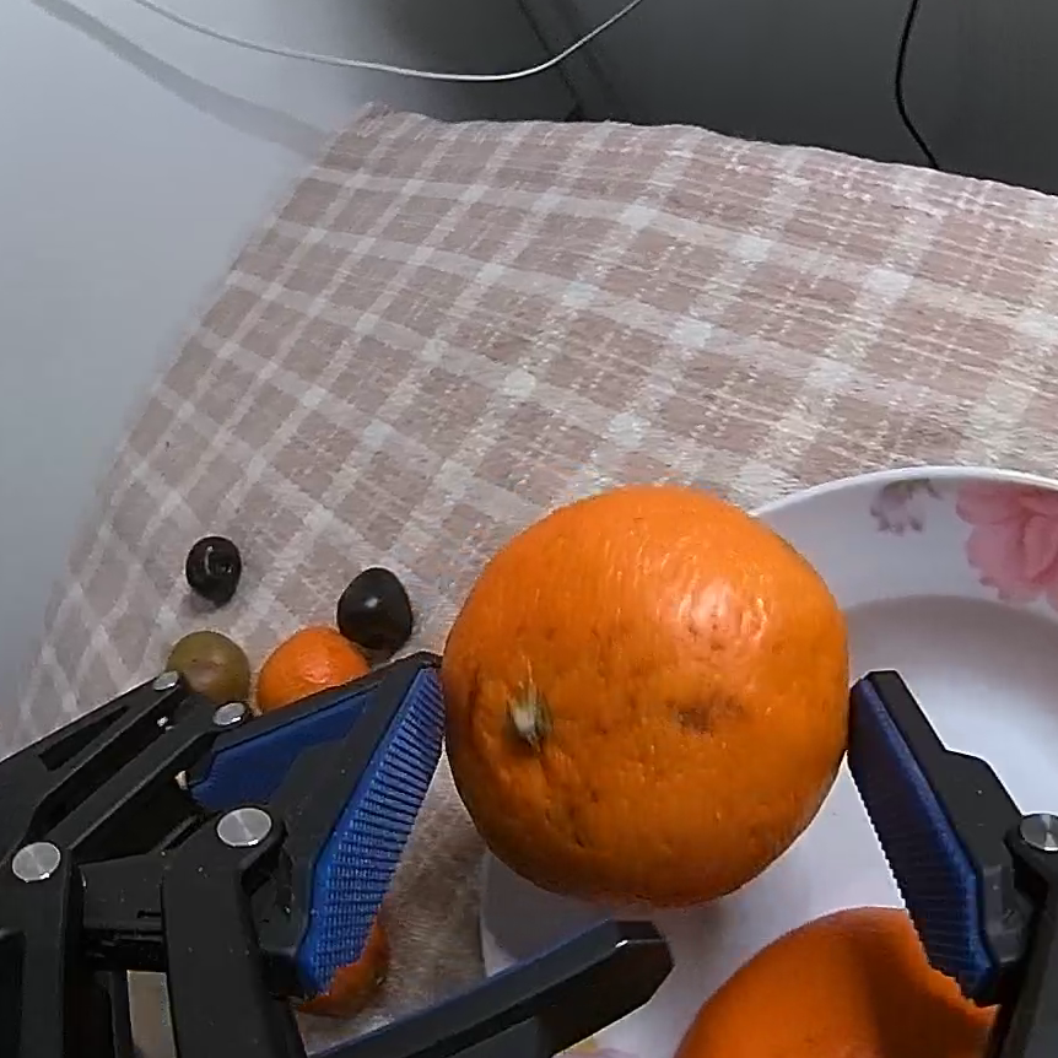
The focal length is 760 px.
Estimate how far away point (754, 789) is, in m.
0.10
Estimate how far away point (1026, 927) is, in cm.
6.0
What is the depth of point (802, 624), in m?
0.11
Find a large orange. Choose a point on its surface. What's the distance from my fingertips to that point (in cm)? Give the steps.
Where the fingertips would meet: at (644, 693), depth ≈ 12.9 cm
Large orange: at (648, 660), depth ≈ 9.8 cm
Ahead = object depth − fingertip depth = 9.8 − 12.9 = -3.1 cm
Right of the fingertips ≈ 0.0 cm
Down from the fingertips ≈ -1.3 cm
Distance = √(ahead² + right² + down²) = √((-3.1)² + 0.0² + (-1.3)²) = 3.4 cm
